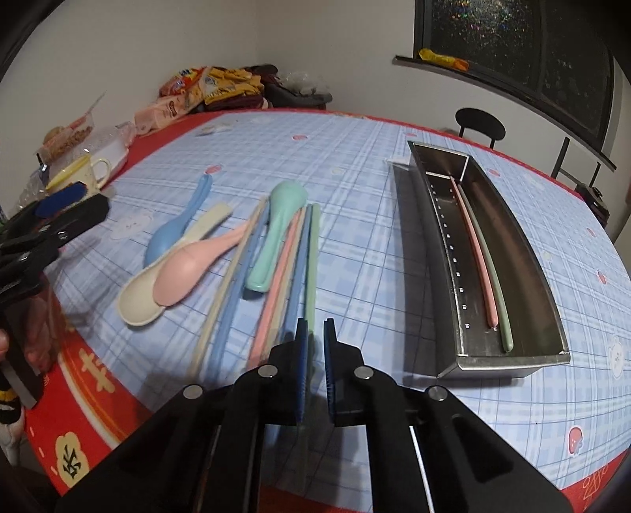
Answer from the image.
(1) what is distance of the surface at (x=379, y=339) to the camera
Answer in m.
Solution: 0.144
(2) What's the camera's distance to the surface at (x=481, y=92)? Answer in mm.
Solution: 757
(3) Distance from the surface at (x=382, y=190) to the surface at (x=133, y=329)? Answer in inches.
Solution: 11.0
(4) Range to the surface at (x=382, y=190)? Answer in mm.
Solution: 260
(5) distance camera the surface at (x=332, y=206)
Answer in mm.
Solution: 238
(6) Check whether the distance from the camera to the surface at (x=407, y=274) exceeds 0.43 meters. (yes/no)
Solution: No
